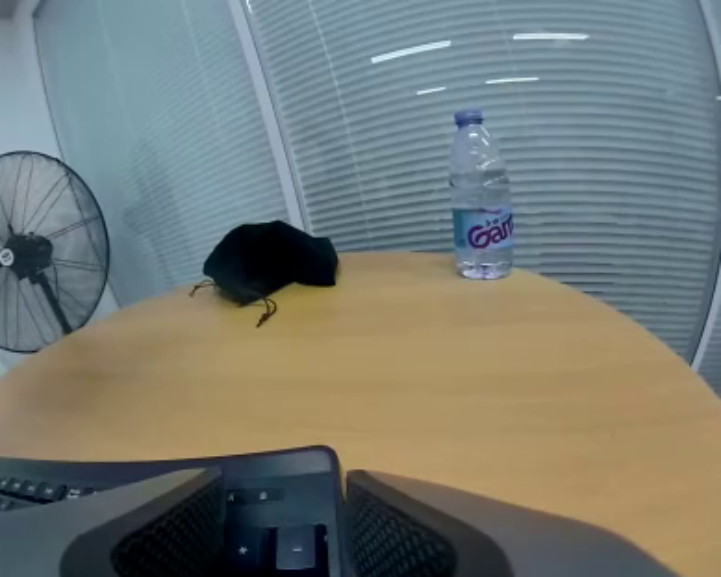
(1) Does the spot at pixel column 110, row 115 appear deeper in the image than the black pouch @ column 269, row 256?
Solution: yes
